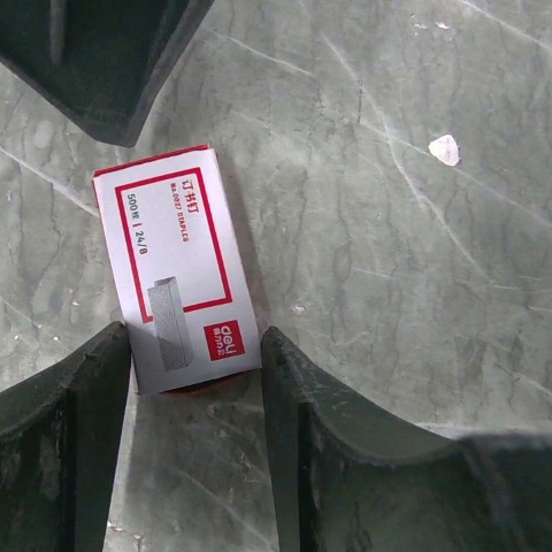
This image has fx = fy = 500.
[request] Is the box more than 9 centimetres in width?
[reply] no
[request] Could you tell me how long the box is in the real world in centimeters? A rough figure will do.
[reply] 7
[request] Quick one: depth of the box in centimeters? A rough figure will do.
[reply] 15
